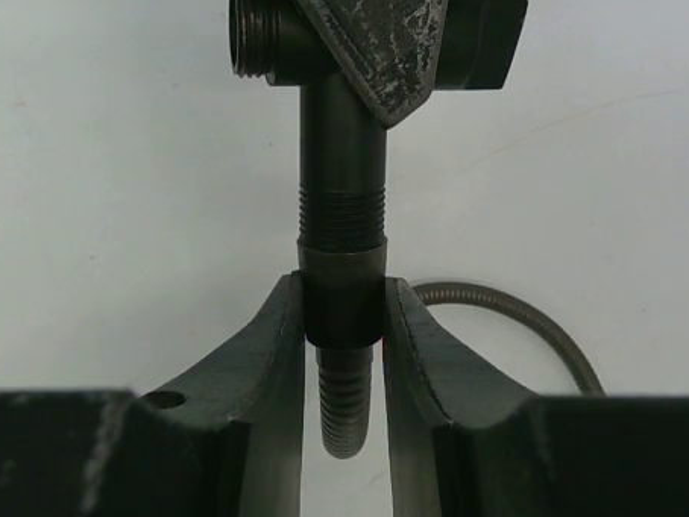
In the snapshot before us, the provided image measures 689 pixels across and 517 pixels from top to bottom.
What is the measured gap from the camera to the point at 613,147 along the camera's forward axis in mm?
461

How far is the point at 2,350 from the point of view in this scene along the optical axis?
0.278 m

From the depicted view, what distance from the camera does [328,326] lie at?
5.61 inches

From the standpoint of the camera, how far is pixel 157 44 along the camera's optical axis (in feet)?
1.084

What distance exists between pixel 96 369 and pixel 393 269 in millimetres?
175

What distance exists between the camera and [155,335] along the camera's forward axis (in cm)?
30.5

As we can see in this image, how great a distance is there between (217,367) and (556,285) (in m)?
0.365

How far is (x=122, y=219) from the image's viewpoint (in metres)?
0.308

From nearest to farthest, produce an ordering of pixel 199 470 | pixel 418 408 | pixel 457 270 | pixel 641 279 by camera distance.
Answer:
pixel 199 470 < pixel 418 408 < pixel 457 270 < pixel 641 279

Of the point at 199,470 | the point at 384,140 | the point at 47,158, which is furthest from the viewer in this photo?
the point at 47,158

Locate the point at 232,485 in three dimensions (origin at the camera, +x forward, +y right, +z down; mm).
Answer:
(62, -11, 23)

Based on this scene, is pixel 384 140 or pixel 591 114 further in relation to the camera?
pixel 591 114

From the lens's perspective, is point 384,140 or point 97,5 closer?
point 384,140

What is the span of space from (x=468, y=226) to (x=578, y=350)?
11.4 centimetres

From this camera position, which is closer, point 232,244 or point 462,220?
point 232,244

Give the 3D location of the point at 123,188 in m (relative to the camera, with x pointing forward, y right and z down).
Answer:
(0.311, -0.116, -0.037)

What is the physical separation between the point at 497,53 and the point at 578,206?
336 mm

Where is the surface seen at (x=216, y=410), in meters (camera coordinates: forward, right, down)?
(0.071, -0.015, 0.018)

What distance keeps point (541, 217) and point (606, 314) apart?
0.281 feet

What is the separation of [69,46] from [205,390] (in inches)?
11.65

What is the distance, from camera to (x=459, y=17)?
122 mm

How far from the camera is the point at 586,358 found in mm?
407

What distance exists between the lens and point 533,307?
1.301ft
